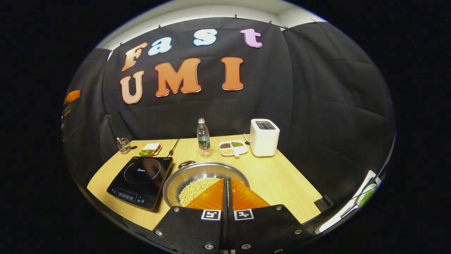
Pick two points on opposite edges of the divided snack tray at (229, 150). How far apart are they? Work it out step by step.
Actual span ≈ 15.9 cm
Opposite edges: (218, 148), (247, 148)
Span in pixels = 247 - 218 = 29 px
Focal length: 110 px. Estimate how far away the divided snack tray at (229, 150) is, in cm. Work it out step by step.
Depth = focal length · actual span / span in pixels = 110 · 15.9 / 29 = 60.3 cm
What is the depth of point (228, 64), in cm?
69.2
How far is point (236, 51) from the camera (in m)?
0.656
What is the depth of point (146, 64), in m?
0.545
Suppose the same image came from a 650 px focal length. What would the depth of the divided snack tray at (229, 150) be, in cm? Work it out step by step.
Depth = focal length · actual span / span in pixels = 650 · 15.9 / 29 = 356.4 cm
